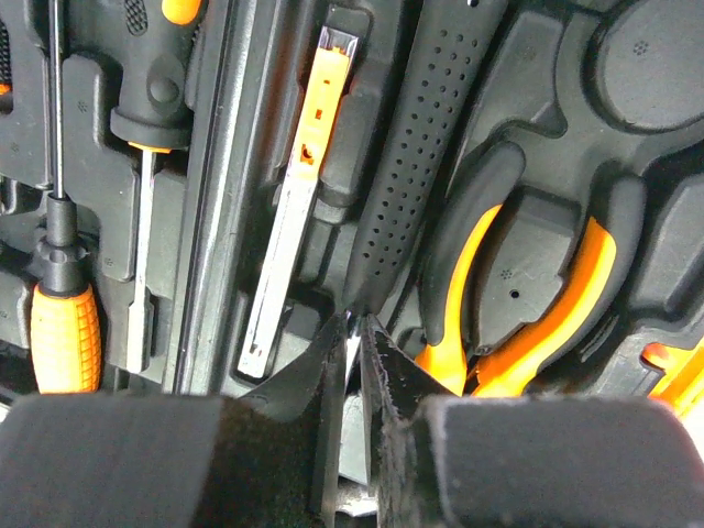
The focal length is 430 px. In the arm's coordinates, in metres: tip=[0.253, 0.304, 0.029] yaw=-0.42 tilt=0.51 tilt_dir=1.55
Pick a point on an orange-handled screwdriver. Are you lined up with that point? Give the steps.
Orange-handled screwdriver: pixel (64, 334)
Where the gripper would land: (356, 315)
Gap right in the picture ≈ -0.128 m
Gap up in the picture ≈ -0.022 m
Picture right, in the arm's axes = (cos(yaw), sin(yaw)) = (cos(-0.42), sin(-0.42)) = (0.913, -0.408)
Picture up, in the arm's axes = (-sin(yaw), cos(yaw)) = (0.408, 0.913)
Move = gap right × picture right + gap up × picture up = -0.128 × (0.913, -0.408) + (-0.022) × (0.408, 0.913) = (-0.126, 0.032) m
New position = tip + move = (0.253, 0.304) + (-0.126, 0.032) = (0.127, 0.336) m
Distance to move = √((-0.126)² + 0.032²) = 0.130 m
Lined up (within 0.02 m)? 0.130 ≥ 0.02, so no
